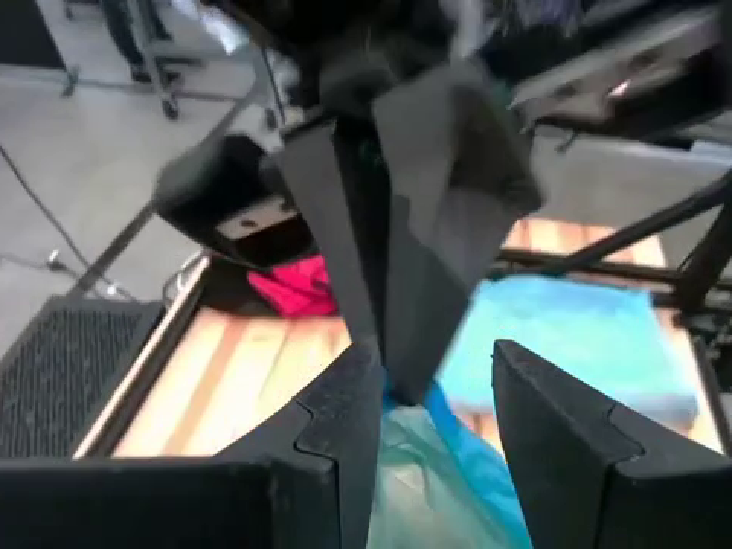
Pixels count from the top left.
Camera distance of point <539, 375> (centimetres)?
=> 8.3 centimetres
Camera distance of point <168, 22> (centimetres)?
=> 251.3 centimetres
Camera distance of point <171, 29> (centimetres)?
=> 249.4 centimetres
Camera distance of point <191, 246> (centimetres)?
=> 199.4 centimetres
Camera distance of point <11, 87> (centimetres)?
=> 296.1 centimetres
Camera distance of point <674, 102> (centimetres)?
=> 14.0 centimetres
